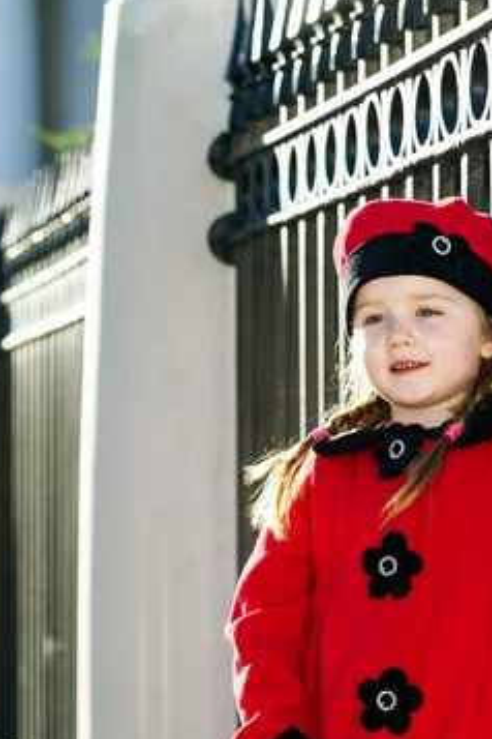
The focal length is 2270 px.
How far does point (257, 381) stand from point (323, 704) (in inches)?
68.9

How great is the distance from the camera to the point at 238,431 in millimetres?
4515

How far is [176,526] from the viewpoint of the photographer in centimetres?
447

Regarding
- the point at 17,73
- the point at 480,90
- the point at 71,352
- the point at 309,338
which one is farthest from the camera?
the point at 17,73

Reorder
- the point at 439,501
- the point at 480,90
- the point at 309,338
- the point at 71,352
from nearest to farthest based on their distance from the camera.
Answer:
the point at 439,501 < the point at 480,90 < the point at 309,338 < the point at 71,352

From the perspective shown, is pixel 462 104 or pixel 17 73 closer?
pixel 462 104

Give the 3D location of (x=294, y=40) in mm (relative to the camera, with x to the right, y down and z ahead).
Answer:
(86, -583, 4051)

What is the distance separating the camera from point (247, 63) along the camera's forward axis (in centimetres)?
442

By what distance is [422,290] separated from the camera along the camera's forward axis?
269 centimetres

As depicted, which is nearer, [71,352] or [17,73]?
[71,352]

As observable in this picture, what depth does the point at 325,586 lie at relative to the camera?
273cm

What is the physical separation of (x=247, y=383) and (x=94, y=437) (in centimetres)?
35

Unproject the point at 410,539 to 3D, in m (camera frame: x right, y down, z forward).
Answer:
(0.19, 0.20, 2.64)

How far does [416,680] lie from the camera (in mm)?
2608

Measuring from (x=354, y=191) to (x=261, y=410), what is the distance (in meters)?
0.76

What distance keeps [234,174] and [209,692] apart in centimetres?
102

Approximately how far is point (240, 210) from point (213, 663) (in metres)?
0.89

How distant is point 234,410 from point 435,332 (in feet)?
6.20

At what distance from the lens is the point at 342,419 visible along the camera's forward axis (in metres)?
2.85

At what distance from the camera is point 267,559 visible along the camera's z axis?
2.80 metres

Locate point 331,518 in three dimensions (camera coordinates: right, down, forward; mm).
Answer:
(104, 180, 2748)

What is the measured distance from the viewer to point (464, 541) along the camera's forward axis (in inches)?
103

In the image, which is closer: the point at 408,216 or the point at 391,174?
the point at 408,216
